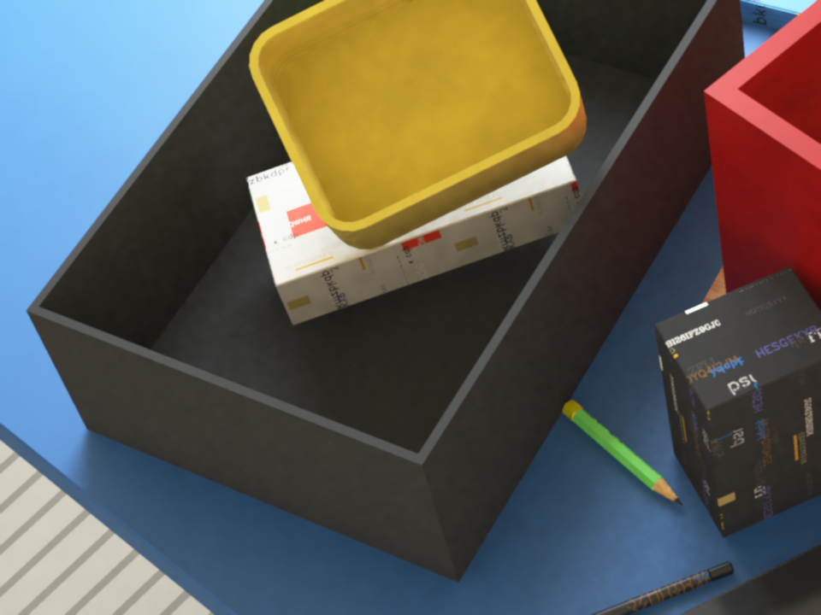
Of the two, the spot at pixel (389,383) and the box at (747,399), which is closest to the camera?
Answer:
The box at (747,399).
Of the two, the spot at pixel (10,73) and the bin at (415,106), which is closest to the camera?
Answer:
The bin at (415,106).
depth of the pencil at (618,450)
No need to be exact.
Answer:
Roughly 4ft.
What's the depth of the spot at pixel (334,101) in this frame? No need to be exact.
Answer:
4ft.
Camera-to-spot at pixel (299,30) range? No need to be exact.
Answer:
Its depth is about 4ft.
